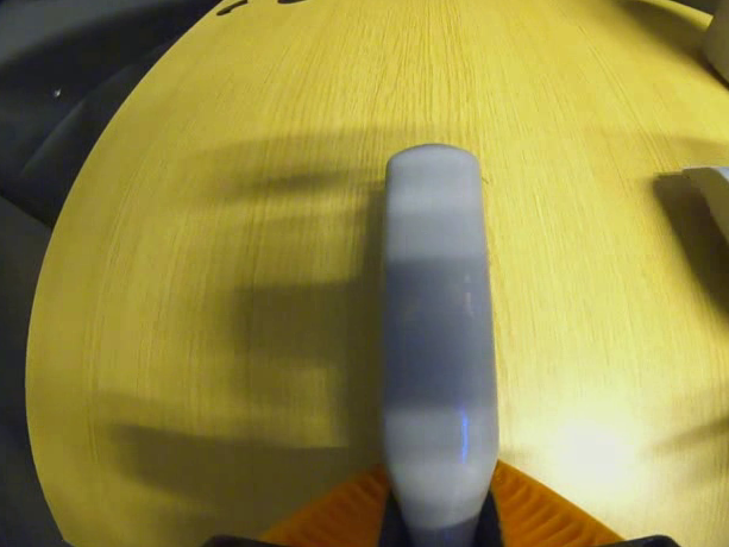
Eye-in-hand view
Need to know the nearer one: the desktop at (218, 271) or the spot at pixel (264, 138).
desktop at (218, 271)
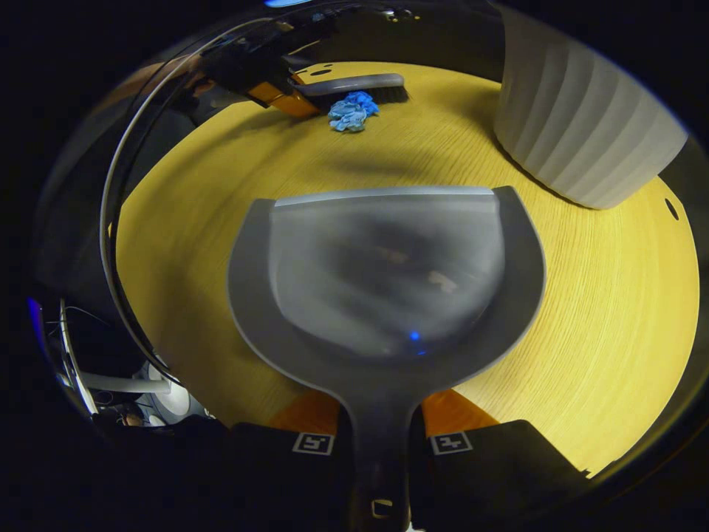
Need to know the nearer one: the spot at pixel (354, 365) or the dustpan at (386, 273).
spot at pixel (354, 365)
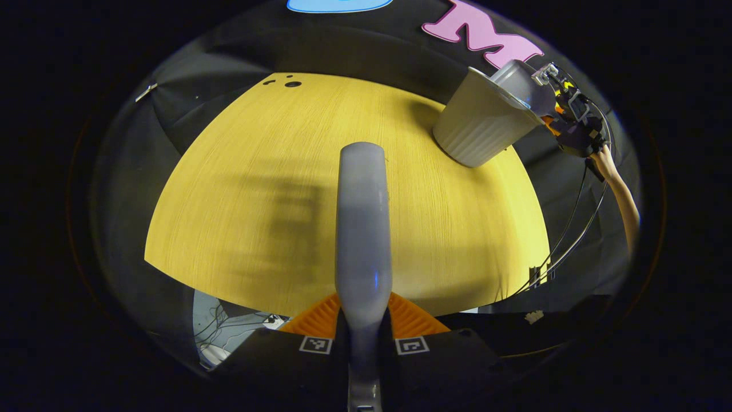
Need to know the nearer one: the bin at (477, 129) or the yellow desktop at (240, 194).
yellow desktop
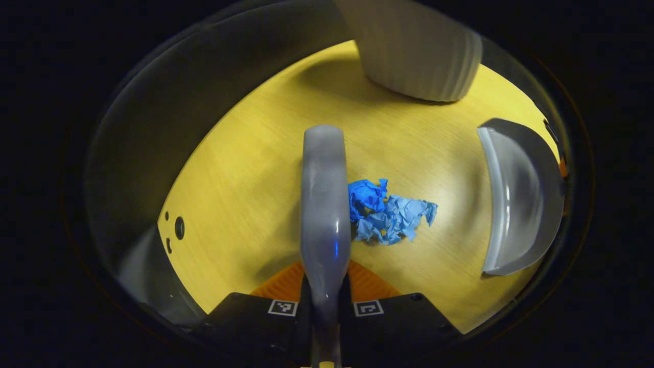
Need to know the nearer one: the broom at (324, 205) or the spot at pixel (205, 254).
broom at (324, 205)
